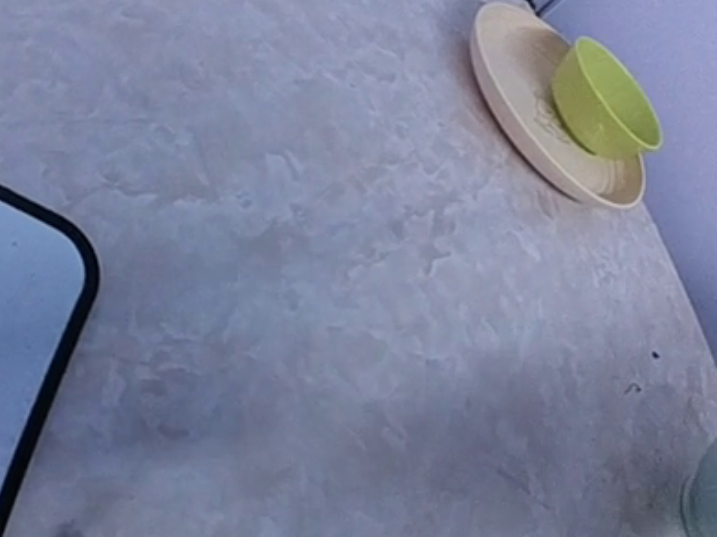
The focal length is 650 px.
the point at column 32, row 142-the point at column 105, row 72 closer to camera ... point at column 32, row 142
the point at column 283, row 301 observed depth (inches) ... 11.2
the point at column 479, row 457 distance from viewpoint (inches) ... 12.3
